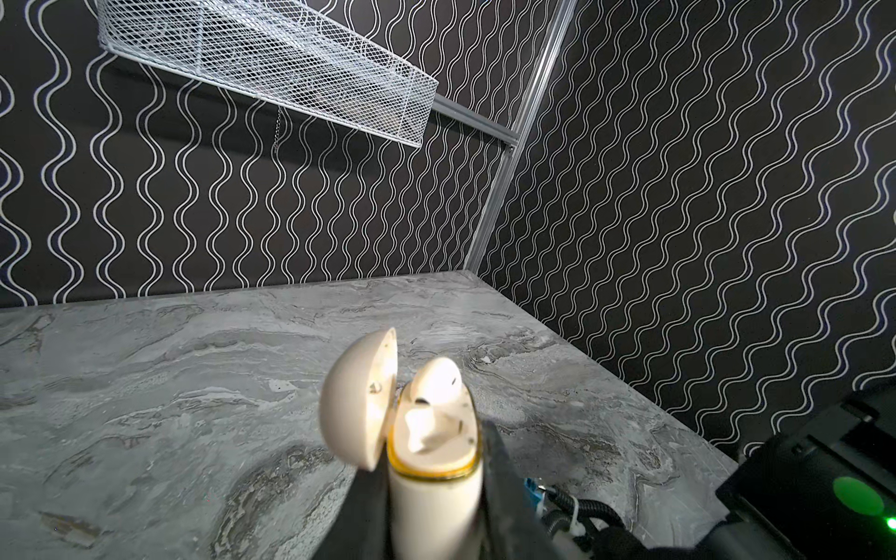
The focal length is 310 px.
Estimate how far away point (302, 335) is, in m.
0.498
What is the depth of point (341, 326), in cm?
55.3
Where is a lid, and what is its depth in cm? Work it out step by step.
Pixel: (359, 383)
Edges: (322, 387), (390, 401)
Size in the image = √((390 − 322)² + (401 − 387)²) = 69 px
True size ≈ 1.7 cm
Depth = focal length × true size / size in the image = 310 × 1.7 / 69 = 7.6 cm
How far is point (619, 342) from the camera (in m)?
0.751
